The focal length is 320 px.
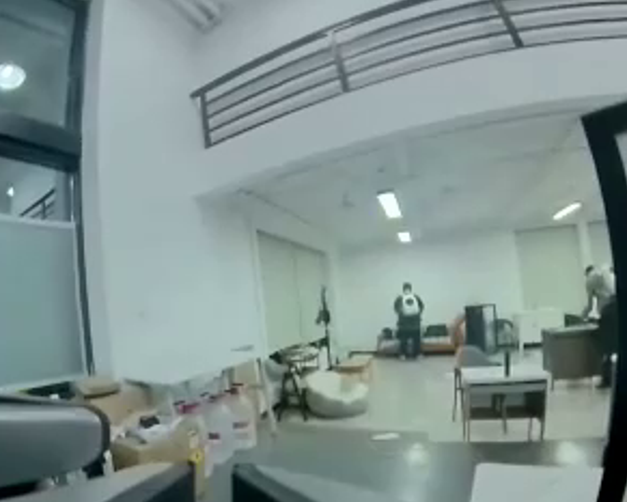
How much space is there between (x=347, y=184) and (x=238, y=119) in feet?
5.415

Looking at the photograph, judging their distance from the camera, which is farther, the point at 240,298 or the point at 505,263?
the point at 505,263

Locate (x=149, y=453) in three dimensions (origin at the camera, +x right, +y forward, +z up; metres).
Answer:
(-0.806, 1.321, -1.053)

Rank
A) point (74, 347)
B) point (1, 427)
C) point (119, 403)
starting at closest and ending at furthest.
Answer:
point (1, 427) → point (119, 403) → point (74, 347)

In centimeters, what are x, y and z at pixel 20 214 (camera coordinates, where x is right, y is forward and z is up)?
(-215.0, 181.5, 37.1)

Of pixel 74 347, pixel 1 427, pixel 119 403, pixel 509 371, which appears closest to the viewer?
pixel 1 427

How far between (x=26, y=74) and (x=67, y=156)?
0.852 metres

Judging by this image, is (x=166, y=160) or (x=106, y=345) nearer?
(x=106, y=345)

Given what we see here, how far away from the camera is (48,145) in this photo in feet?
6.378

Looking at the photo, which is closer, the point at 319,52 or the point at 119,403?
the point at 119,403

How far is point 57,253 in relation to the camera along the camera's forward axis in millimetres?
1969

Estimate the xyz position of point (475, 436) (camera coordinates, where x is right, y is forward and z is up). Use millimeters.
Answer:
(1389, 2376, -1418)

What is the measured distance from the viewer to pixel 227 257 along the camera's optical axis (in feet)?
12.034

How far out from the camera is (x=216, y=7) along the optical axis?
141.30 inches

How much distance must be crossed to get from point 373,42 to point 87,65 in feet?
8.713

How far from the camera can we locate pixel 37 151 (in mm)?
1913

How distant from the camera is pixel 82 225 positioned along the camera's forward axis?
214.5 cm

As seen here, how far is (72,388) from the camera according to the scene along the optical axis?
5.965 feet

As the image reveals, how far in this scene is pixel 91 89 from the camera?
230.7 centimetres

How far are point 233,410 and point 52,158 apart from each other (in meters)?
2.549

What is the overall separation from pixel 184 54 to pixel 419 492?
15.646 ft

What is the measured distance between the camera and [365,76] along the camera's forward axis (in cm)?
297.1

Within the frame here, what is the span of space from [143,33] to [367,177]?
3.035m
